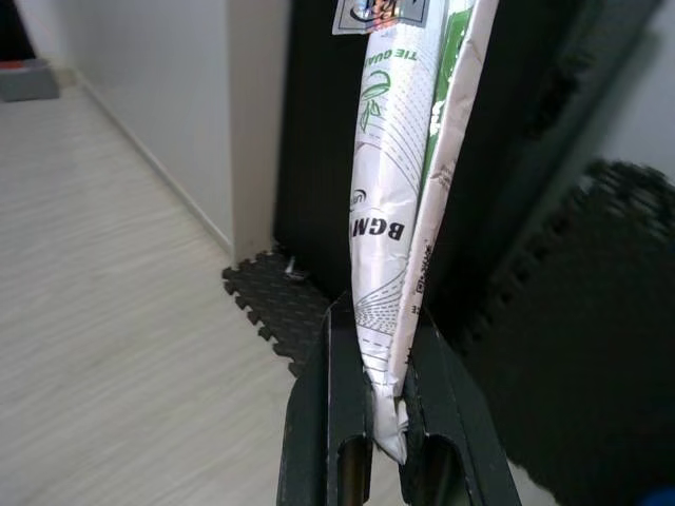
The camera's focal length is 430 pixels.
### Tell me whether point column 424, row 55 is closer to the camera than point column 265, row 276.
yes

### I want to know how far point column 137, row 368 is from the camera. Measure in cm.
approximately 89.0 centimetres

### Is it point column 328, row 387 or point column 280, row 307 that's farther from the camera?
point column 280, row 307

